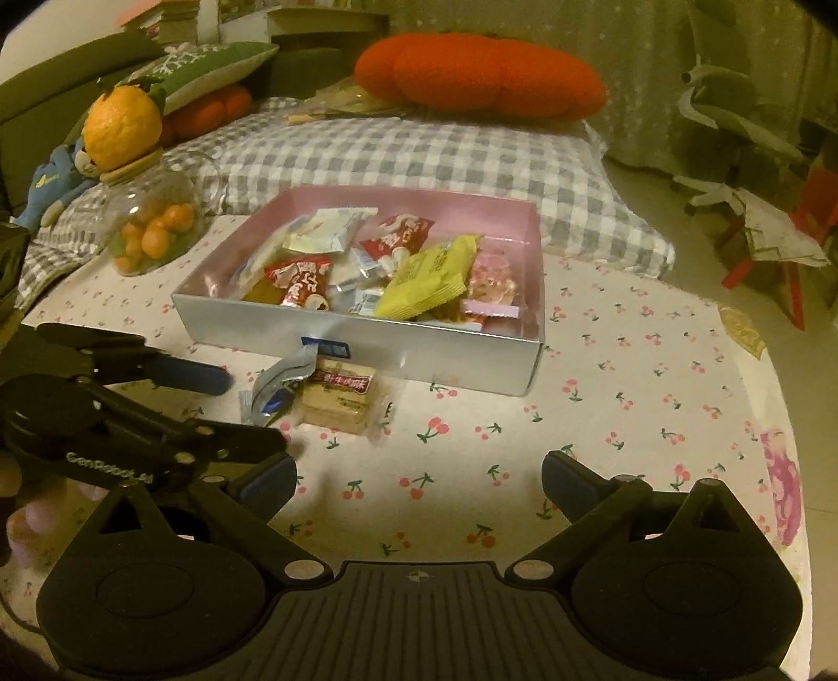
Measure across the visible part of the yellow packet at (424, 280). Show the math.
Real size ≈ 7.1 cm
Edges: (378, 301), (474, 258)
Size in the image = √((474 - 378)² + (301 - 258)²) = 105 px
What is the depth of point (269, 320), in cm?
22.9
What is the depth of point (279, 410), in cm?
21.0
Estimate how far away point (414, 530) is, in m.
0.173
